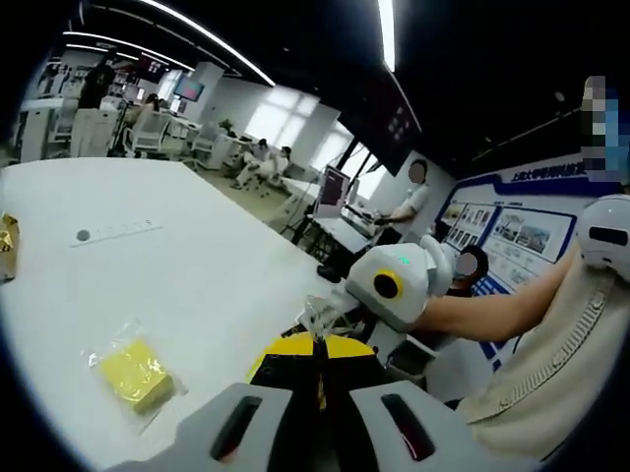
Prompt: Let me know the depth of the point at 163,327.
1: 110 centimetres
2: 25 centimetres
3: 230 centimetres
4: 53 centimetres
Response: 2

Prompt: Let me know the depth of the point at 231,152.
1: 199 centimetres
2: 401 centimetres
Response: 2

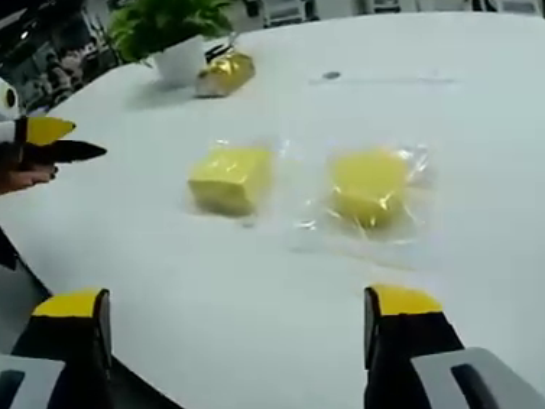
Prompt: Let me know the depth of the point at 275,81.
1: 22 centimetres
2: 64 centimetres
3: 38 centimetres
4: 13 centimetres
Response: 2

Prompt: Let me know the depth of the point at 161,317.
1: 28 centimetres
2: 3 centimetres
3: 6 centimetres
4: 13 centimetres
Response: 1

